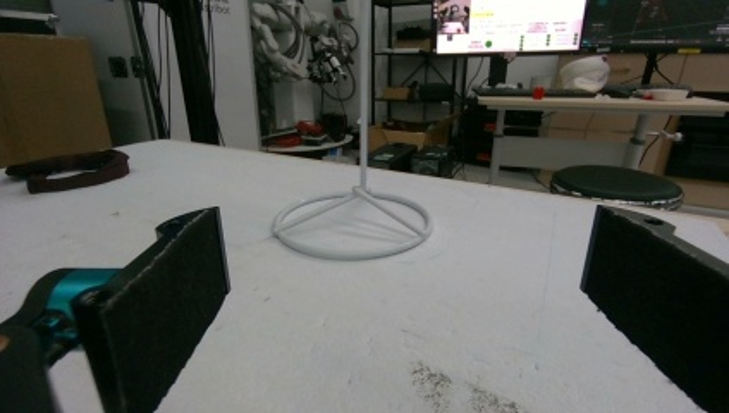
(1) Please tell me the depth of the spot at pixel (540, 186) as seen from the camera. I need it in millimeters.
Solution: approximately 2388 mm
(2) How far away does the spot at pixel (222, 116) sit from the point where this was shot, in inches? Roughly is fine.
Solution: approximately 99 in
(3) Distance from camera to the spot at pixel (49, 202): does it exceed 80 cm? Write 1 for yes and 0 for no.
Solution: 0
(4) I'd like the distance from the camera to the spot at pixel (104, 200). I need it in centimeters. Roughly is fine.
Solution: approximately 39 cm
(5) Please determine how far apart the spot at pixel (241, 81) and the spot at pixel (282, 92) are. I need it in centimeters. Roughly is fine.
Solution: approximately 69 cm
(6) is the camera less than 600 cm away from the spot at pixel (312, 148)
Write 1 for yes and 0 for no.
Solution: 1
